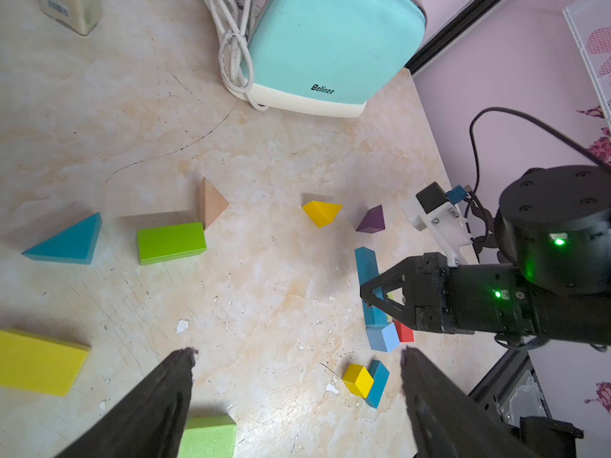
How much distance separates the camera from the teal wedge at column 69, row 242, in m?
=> Around 0.199 meters.
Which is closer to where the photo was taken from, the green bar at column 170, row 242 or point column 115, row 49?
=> The green bar at column 170, row 242, it seems.
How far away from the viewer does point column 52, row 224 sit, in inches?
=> Somewhere near 8.5 inches.
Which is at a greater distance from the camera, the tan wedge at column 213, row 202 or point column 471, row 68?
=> I think point column 471, row 68.
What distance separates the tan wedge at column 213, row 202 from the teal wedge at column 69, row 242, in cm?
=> 12.6 centimeters
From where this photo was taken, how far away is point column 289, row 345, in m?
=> I'd estimate 0.321 meters.
